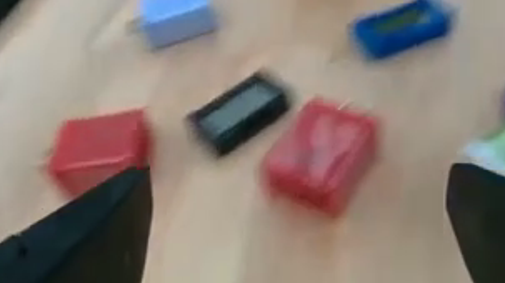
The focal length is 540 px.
Query: If the picture were mirrored vertically, on which side of the red block at <319, 158> would the pale blue block at <179, 17> show up, left or right?
Result: Left
Query: Using pixel coordinates with the origin at the top-left corner, does the red block at <319, 158> have a smaller x value than the pale blue block at <179, 17>?
Result: No
